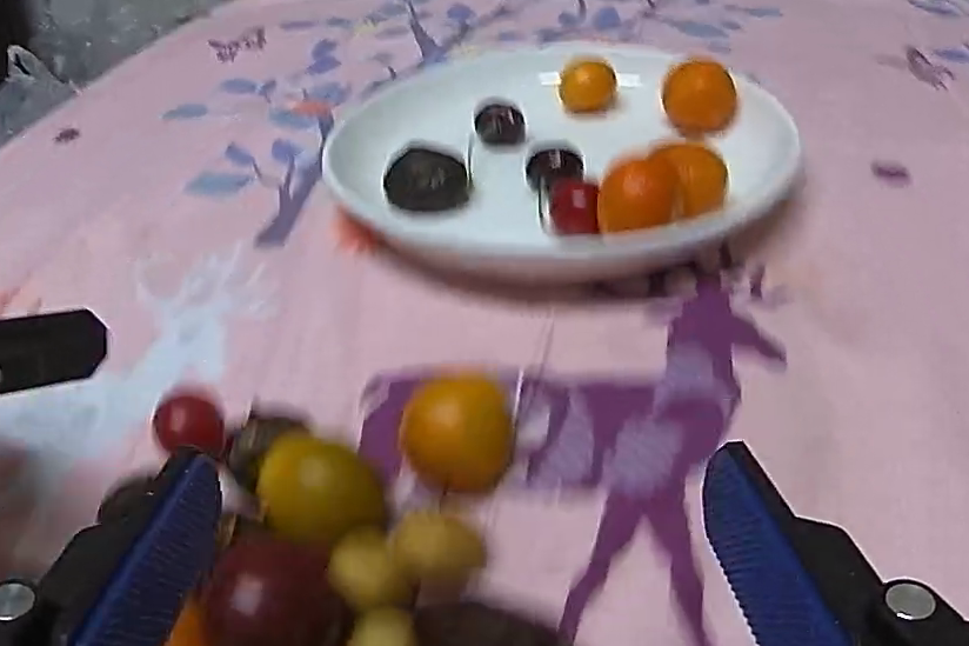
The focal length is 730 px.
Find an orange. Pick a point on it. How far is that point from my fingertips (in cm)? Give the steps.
Where the fingertips would meet: pixel (470, 461), depth ≈ 12.9 cm
Orange: pixel (456, 433), depth ≈ 22.3 cm
Ahead = object depth - fingertip depth = 22.3 - 12.9 = 9.4 cm
Right of the fingertips ≈ -0.3 cm
Down from the fingertips ≈ 1.7 cm
Distance = sqrt(ahead^2 + right^2 + down^2) = sqrt(9.4^2 + (-0.3)^2 + 1.7^2) = 9.6 cm
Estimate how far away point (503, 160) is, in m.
0.41
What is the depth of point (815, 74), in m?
0.48
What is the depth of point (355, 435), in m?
0.26
